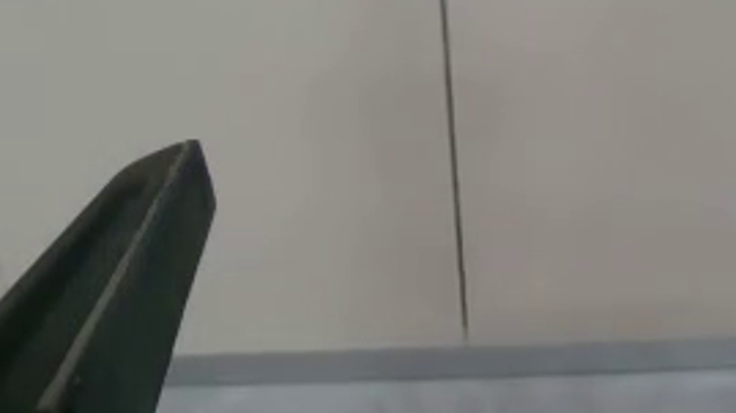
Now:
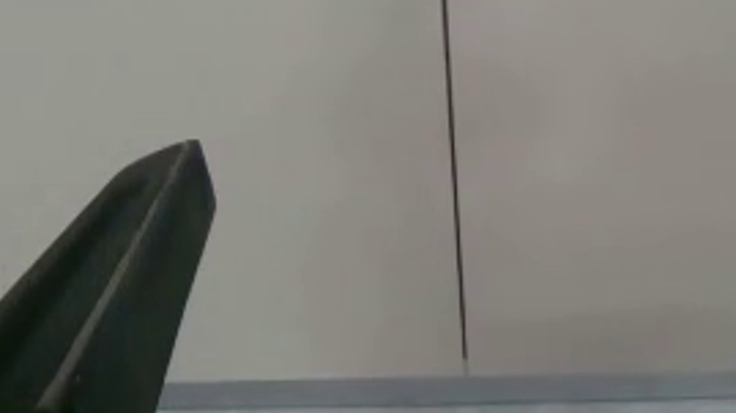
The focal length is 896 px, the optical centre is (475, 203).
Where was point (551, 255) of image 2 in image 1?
[546, 226]
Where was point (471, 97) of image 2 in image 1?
[468, 71]
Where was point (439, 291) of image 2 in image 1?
[439, 261]
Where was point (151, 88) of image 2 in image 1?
[166, 65]
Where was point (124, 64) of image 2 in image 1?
[140, 41]
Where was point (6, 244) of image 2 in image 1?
[27, 218]
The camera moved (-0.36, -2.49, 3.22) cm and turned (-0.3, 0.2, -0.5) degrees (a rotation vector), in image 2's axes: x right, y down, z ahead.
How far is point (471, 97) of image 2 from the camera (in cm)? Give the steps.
Match in image 1: (468, 71)
Lens distortion: small
Corrected for the turn = (468, 71) rotated by (0.3, -0.2, 0.5) degrees = (466, 66)
Disparity in y = 66 - 97 = -31 px
Pixels from centre = 66 - 203 = -137 px
Depth = (focal length * move down - pixels from centre * move ahead) / disparity = (896 * (-2.49) - (-137) * 3.22) / (-31) = (-2231.04 - (-441.14)) / (-31) = -1789.9 / (-31) = 57.7 cm
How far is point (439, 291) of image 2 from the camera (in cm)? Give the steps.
Match in image 1: (439, 261)
Lens distortion: small
Corrected for the turn = (439, 261) rotated by (0.3, -0.2, 0.5) degrees = (435, 256)
Disparity in y = 256 - 291 = -35 px
Pixels from centre = 256 - 203 = 53 px
Depth = (focal length * move down - pixels from centre * move ahead) / disparity = (896 * (-2.49) - 53 * 3.22) / (-35) = (-2231.04 - 170.66) / (-35) = -2401.7 / (-35) = 68.6 cm
